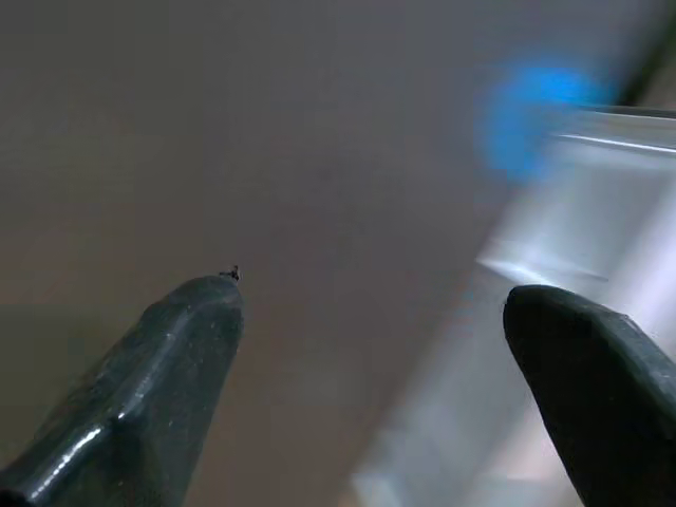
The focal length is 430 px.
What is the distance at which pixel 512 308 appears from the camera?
9.7 centimetres

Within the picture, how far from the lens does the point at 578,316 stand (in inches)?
2.98

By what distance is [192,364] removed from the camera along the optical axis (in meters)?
0.071

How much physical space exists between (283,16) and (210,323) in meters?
0.167

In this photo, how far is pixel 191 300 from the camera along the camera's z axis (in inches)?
3.06

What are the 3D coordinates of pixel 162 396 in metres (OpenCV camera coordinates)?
(-0.025, 0.021, 0.063)

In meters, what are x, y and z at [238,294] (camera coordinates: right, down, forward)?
(-0.022, 0.009, 0.096)

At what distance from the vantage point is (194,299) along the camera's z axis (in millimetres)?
78

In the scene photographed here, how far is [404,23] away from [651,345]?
0.180 m

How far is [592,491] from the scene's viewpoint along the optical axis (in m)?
0.070

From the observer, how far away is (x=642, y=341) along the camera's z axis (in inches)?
2.68

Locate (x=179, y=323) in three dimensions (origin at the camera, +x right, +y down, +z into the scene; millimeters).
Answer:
(-26, 12, 71)

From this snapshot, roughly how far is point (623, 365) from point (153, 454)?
7.0cm

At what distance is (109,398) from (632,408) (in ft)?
0.239

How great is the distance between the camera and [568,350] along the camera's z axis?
3.08 inches

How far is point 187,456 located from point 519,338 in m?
0.070

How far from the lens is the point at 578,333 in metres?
0.075

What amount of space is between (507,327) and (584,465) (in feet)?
0.108
